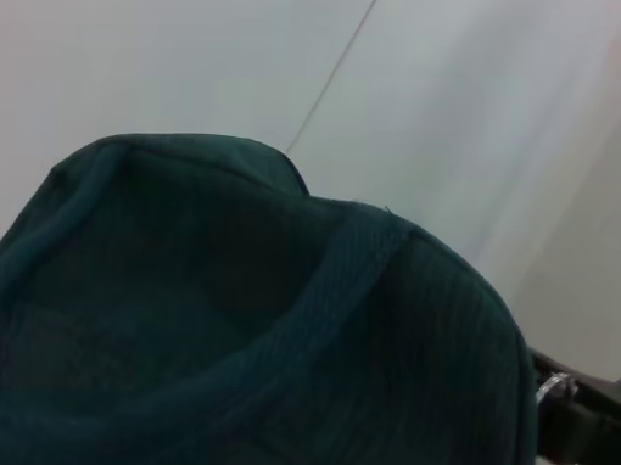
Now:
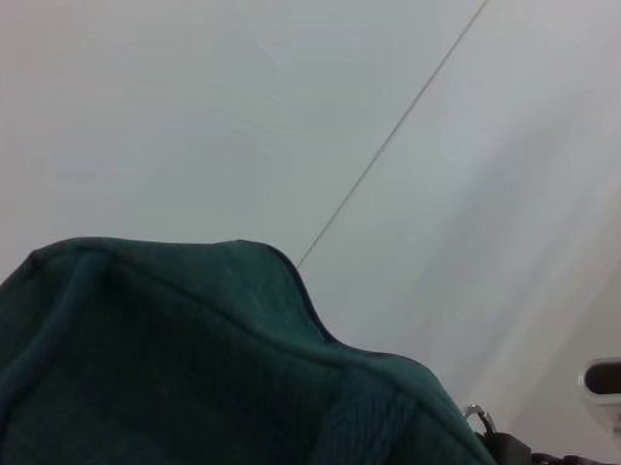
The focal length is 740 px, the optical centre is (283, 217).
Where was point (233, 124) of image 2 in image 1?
[204, 22]
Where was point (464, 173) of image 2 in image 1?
[443, 53]
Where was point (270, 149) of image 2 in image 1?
[245, 44]
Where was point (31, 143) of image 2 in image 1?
[10, 56]
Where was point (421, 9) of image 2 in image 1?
out of view
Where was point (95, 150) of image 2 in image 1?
[73, 59]
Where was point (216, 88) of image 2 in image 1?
out of view
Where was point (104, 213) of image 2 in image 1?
[90, 120]
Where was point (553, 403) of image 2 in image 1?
[552, 274]
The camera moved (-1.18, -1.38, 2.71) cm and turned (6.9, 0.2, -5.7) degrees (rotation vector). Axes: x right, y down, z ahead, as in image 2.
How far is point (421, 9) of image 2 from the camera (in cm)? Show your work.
Match in image 1: out of view, so can't triangulate
Depth by eye ≈ 59.8 cm
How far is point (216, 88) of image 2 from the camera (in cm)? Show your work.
Match in image 1: out of view, so can't triangulate
Depth by eye ≈ 47.4 cm
